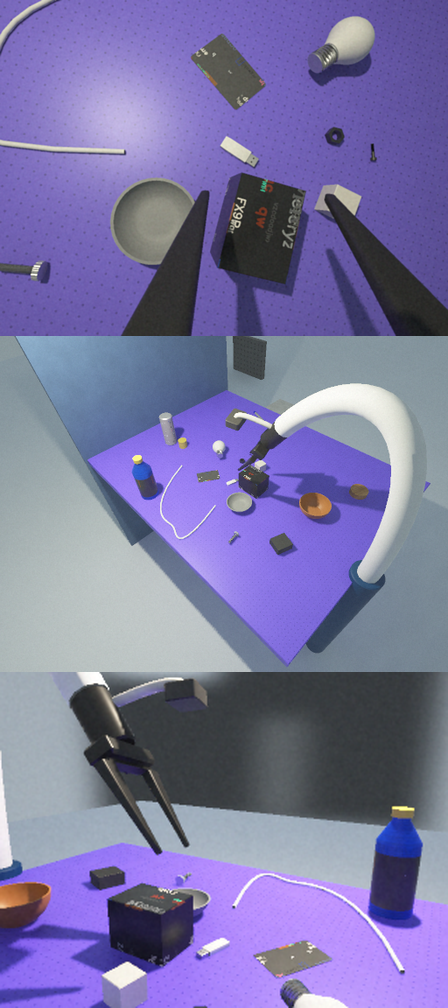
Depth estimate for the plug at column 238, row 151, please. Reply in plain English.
The camera is 31 centimetres from the plug at column 238, row 151.
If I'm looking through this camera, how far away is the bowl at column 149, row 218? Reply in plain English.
About 29 centimetres.
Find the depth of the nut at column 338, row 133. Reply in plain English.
33 centimetres, roughly.
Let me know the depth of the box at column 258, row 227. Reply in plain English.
Close to 24 centimetres.
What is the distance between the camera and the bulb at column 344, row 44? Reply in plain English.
Approximately 30 centimetres.
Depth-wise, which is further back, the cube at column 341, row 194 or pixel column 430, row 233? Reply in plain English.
Pixel column 430, row 233.
